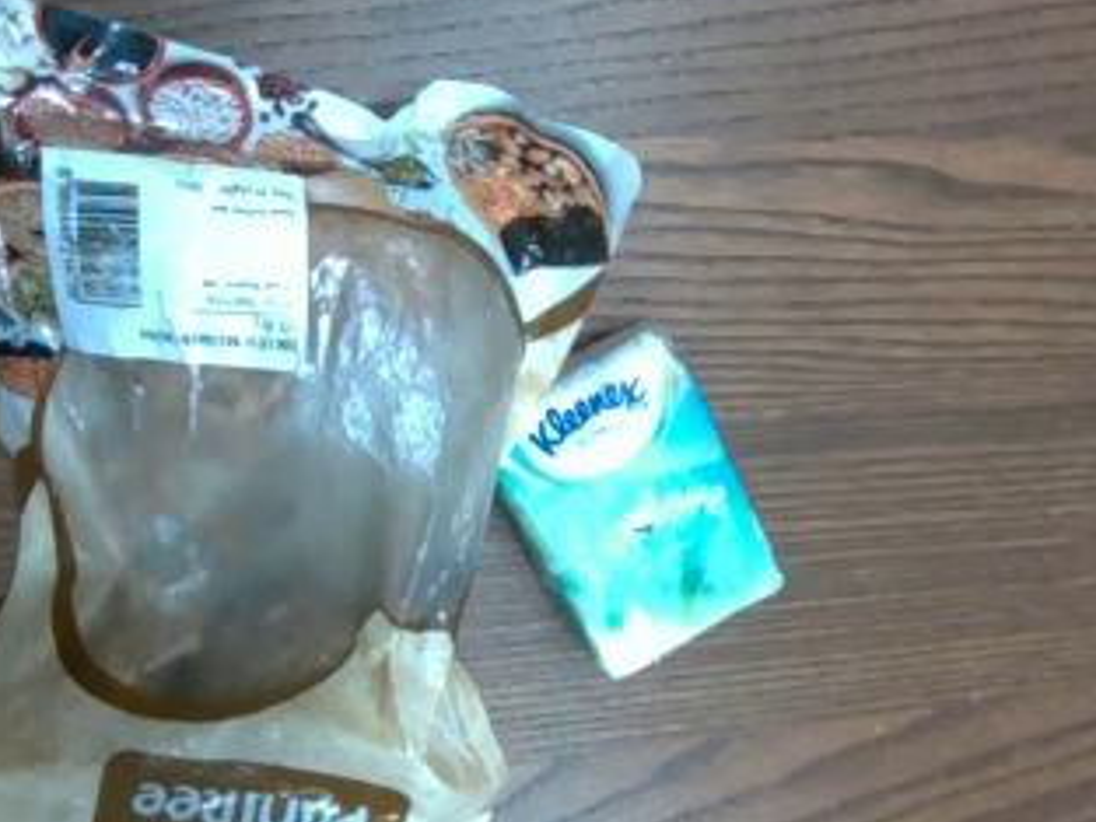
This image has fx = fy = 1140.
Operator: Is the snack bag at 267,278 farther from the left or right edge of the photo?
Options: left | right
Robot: right
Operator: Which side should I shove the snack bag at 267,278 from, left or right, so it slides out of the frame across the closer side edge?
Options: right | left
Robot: right
